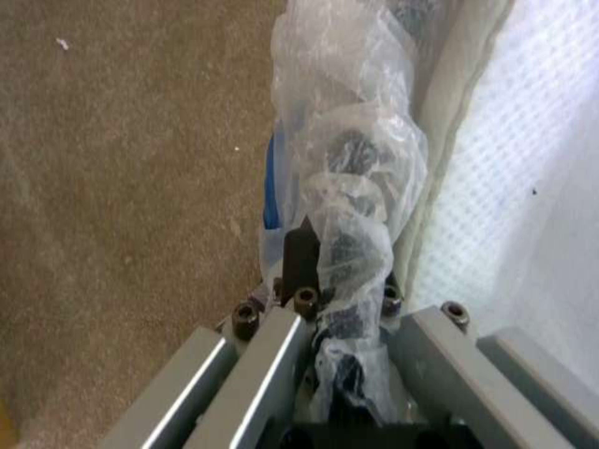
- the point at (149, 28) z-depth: 39.0 cm
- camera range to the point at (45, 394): 29.7 cm
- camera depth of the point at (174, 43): 39.1 cm
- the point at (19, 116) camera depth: 34.6 cm
